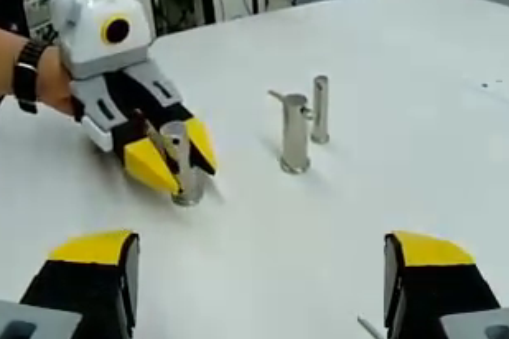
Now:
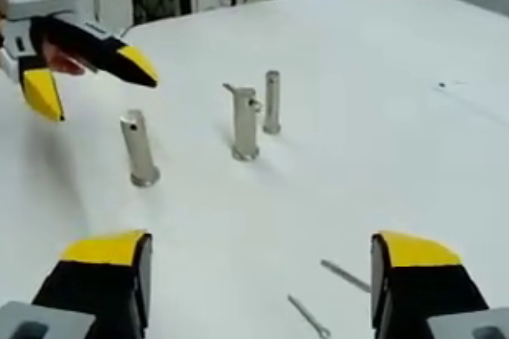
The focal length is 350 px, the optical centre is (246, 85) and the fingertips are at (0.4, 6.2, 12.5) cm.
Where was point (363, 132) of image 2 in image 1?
[410, 136]
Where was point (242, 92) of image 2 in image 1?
[292, 100]
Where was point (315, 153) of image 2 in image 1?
[361, 159]
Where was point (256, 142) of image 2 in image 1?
[307, 153]
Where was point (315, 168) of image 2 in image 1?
[367, 176]
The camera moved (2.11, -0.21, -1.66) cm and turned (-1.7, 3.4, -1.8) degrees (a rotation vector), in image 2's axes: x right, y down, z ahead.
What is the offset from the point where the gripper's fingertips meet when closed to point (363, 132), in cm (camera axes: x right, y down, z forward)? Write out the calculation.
Same point in image 1: (410, 136)
Lens distortion: too large to triangulate
Depth ≈ 34.3 cm
Right of the camera ≈ 11.9 cm
Down from the camera ≈ 4.8 cm
From the fingertips = (right, down, depth) − fingertips = (11.9, 4.8, 34.3) − (0.4, 6.2, 12.5) = (11.5, -1.4, 21.8) cm
Between the fingers? no
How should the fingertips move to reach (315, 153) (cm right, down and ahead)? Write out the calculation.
Same point in image 1: (361, 159)
Lens distortion: too large to triangulate
Depth ≈ 31.6 cm
Right of the camera ≈ 6.4 cm
Down from the camera ≈ 6.3 cm
From the fingertips = (right, down, depth) − fingertips = (6.4, 6.3, 31.6) − (0.4, 6.2, 12.5) = (6.0, 0.1, 19.1) cm
Between the fingers? no
